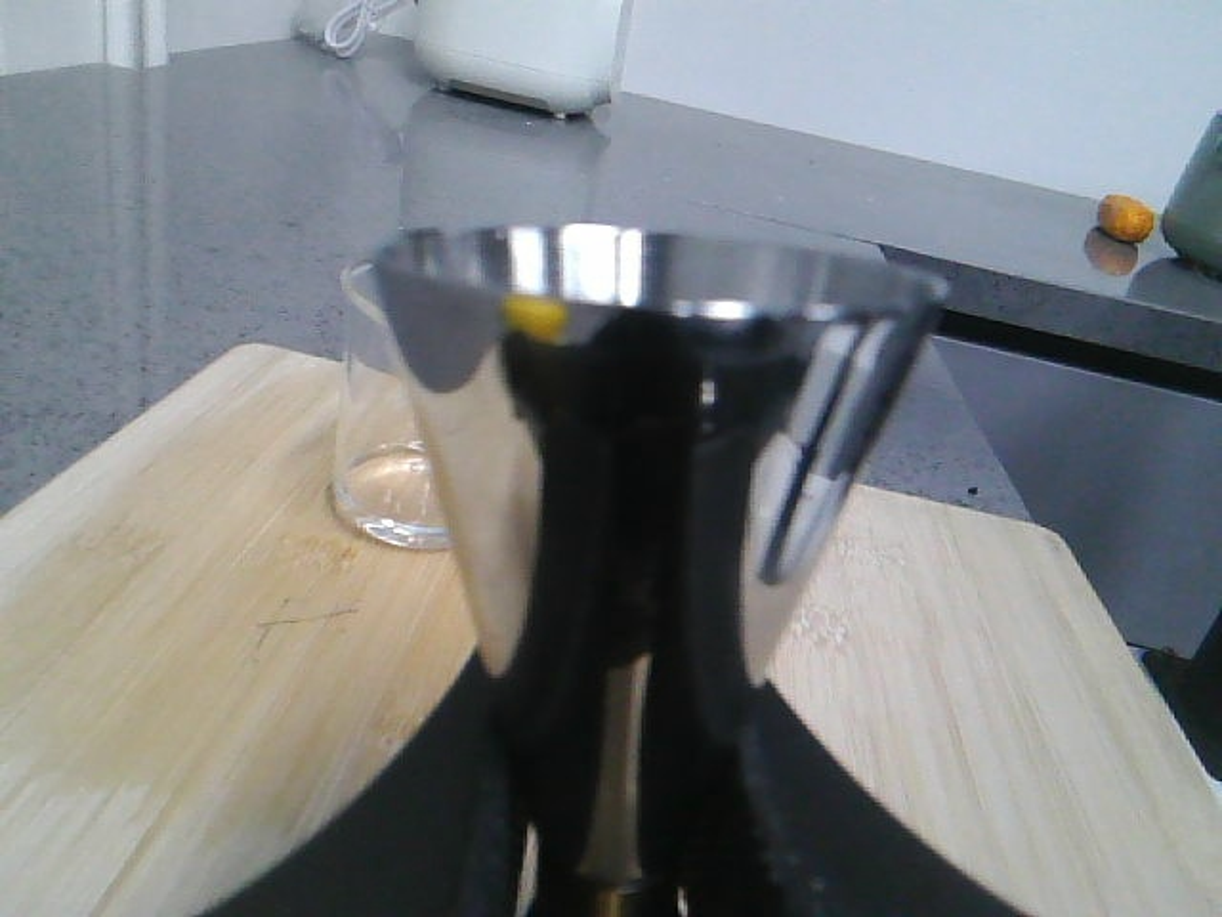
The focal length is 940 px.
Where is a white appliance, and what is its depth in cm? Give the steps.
Position in the image: (520, 39)
Edges: (417, 59), (621, 59)
Size in the image = 621 - 417 = 204 px
Real size ≈ 21.0 cm
Depth = focal length * real size / size in the image = 940 * 21.0 / 204 = 96.8 cm
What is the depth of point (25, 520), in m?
0.214
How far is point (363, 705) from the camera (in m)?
0.186
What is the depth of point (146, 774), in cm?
16.3
